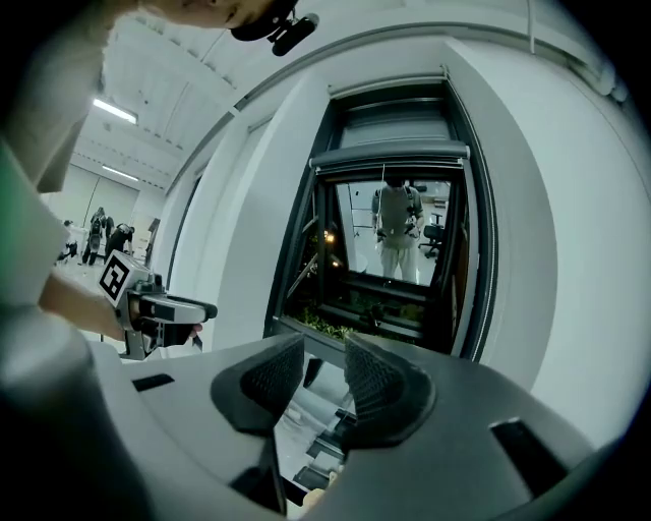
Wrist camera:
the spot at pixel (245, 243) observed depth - 52 cm
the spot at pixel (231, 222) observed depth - 49 cm
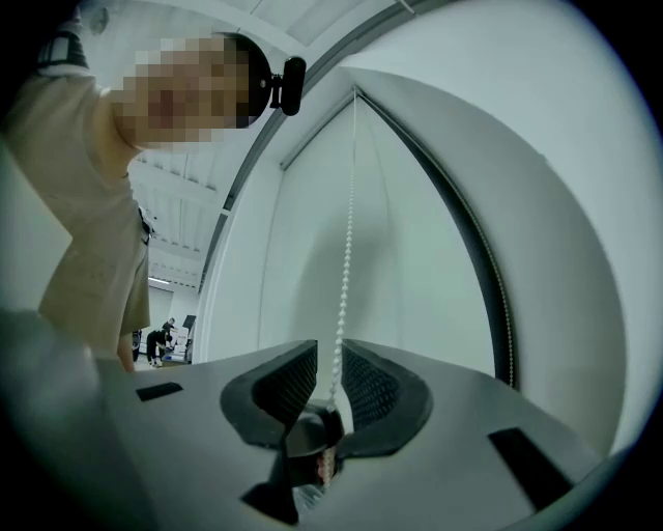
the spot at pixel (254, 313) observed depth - 66 cm
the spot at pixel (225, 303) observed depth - 58 cm
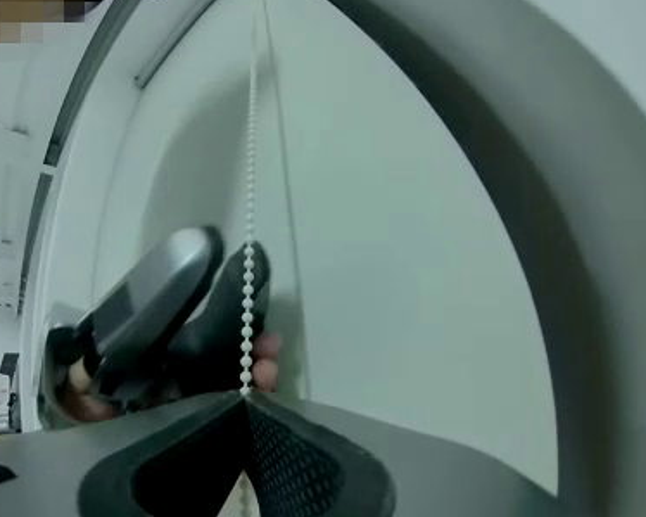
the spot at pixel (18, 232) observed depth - 140 cm
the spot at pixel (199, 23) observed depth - 74 cm
